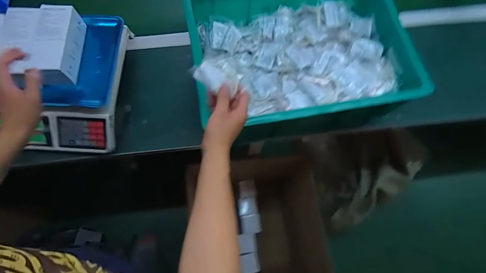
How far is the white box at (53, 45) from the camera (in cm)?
66.1
